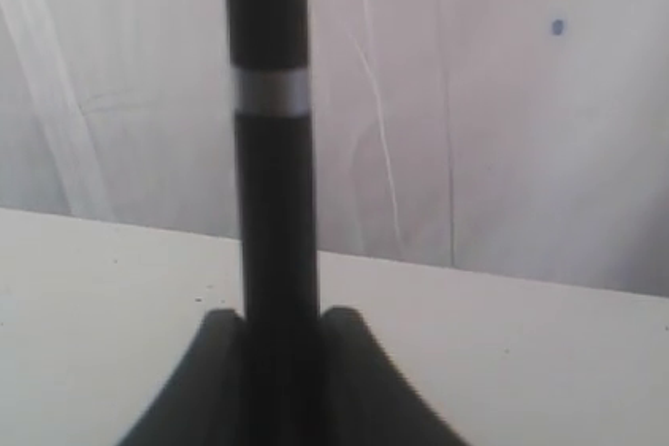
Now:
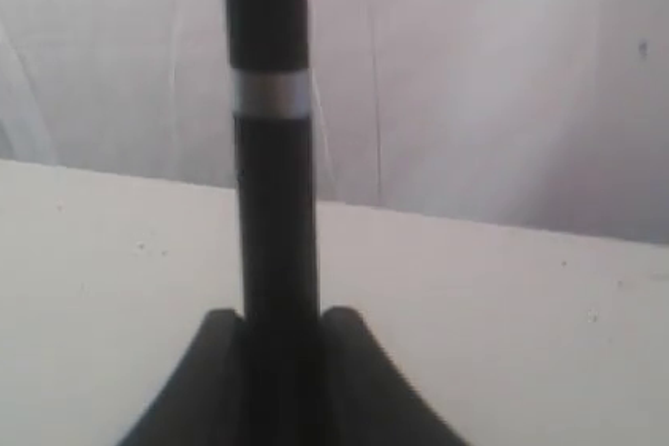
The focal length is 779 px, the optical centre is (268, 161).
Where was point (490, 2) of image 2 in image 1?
[573, 57]
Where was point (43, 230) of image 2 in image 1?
[99, 285]
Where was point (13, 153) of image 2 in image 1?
[72, 216]
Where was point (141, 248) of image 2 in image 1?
[200, 304]
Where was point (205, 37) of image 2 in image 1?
hidden
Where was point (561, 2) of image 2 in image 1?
[652, 56]
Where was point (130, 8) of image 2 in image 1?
[198, 68]
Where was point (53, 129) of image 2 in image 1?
[113, 192]
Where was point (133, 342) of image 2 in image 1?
hidden
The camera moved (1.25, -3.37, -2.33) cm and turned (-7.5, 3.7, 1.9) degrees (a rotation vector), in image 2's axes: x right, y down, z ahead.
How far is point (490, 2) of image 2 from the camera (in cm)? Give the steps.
Match in image 1: (573, 57)
Lens distortion: small
Without the rotation = (573, 57) rotated by (7.5, -3.7, -1.9) degrees = (518, -55)
Shift in y = -55 − 2 = -57 px
Pixels from centre = -55 − 161 = -216 px
Depth = (focal length × move down − pixels from centre × move ahead) ÷ shift = (779 × (-3.37) − (-216) × (-2.33)) ÷ (-57) = (-2625.23 − 503.28) ÷ (-57) = -3128.51 ÷ (-57) = 54.9 cm
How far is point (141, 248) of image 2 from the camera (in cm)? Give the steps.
Match in image 1: (200, 304)
Lens distortion: small
Without the rotation = (200, 304) rotated by (7.5, -3.7, -1.9) degrees = (153, 204)
Shift in y = 204 − 248 = -44 px
Pixels from centre = 204 − 161 = 43 px
Depth = (focal length × move down − pixels from centre × move ahead) ÷ shift = (779 × (-3.37) − 43 × (-2.33)) ÷ (-44) = (-2625.23 − (-100.19)) ÷ (-44) = -2525.04 ÷ (-44) = 57.4 cm
